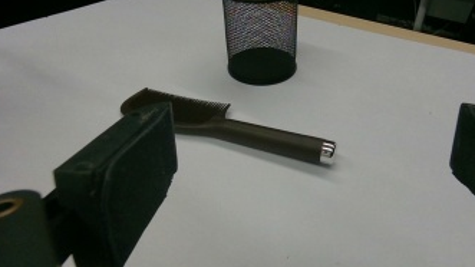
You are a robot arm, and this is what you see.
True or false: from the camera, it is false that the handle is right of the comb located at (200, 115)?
false
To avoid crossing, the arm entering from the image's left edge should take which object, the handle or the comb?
the comb
